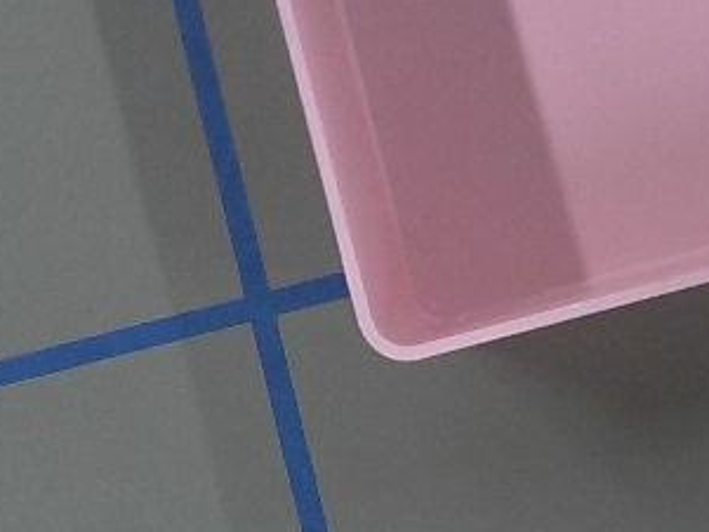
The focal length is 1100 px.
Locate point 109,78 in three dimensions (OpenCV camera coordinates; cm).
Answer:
(-9.5, -7.2, 44.0)

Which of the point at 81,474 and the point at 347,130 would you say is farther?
the point at 81,474

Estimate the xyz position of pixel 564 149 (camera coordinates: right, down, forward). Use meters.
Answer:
(0.079, -0.044, 0.413)

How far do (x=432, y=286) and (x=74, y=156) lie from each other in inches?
5.86

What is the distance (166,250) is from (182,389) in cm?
5.4

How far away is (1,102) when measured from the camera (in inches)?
17.54

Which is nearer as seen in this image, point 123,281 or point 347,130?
point 347,130

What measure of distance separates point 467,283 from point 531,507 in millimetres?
89

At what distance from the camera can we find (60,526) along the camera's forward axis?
1.422 ft

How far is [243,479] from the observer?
1.393ft

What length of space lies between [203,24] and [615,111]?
16.2 centimetres

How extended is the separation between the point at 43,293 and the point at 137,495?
87 millimetres

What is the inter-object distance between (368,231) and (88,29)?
15.9 centimetres

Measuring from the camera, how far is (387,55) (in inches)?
16.70

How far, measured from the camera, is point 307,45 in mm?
341

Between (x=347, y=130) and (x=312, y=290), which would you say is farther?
(x=312, y=290)

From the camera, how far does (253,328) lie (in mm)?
427

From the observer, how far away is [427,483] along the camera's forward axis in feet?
1.361

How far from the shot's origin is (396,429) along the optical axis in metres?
0.417

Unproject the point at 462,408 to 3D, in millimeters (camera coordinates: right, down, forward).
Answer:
(41, 54, 415)

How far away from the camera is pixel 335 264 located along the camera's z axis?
1.391ft
